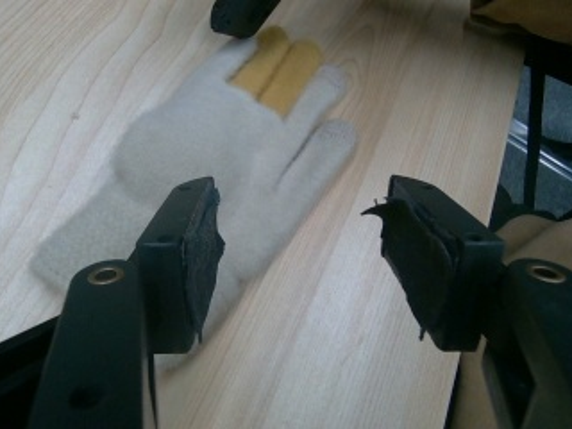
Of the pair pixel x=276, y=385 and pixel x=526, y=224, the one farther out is pixel x=526, y=224.
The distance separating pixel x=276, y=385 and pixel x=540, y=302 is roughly 13 cm.
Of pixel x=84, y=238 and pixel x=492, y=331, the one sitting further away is pixel x=84, y=238.
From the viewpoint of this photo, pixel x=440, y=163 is 24 cm away.
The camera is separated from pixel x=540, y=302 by 7 cm.
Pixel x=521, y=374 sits 7 cm from the camera.
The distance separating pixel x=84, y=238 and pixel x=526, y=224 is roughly 30 cm.
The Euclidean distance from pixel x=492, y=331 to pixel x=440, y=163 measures 18 cm.
